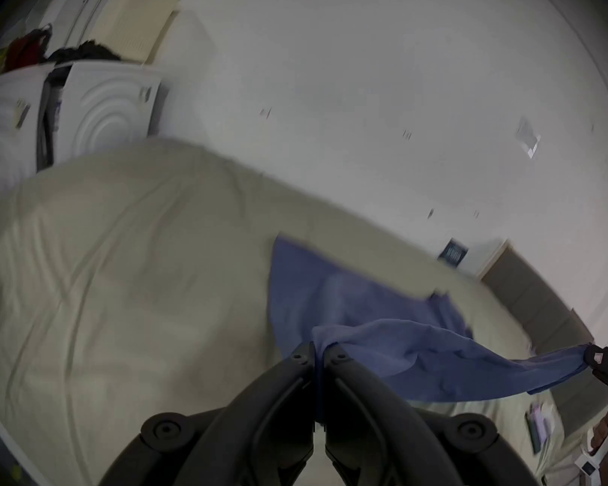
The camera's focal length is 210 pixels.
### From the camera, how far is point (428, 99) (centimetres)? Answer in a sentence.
It's about 74.7 centimetres away.

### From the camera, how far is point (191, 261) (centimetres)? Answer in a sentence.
It's about 33.9 centimetres away.

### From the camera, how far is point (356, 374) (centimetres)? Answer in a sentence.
It's about 7.1 centimetres away.

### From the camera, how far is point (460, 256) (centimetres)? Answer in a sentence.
It's about 109.3 centimetres away.

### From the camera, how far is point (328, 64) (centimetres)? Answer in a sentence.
It's about 74.9 centimetres away.

